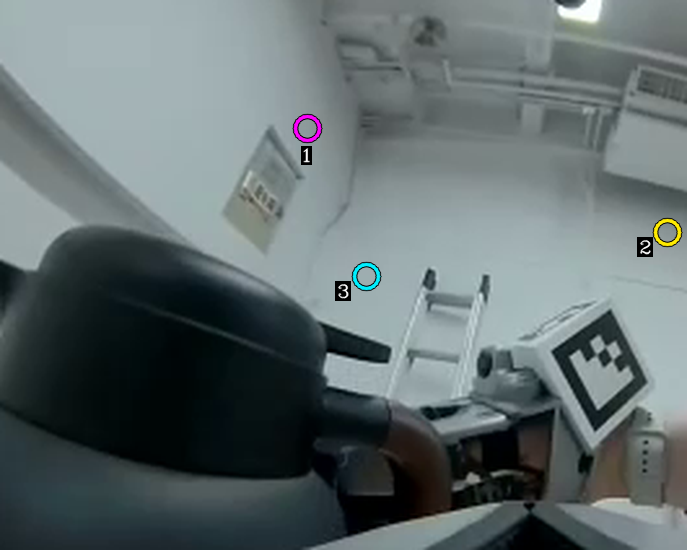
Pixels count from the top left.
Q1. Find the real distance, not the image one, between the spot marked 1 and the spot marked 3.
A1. 99 cm.

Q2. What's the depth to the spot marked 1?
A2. 250 cm.

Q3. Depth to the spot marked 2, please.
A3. 206 cm.

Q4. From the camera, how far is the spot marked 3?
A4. 264 cm.

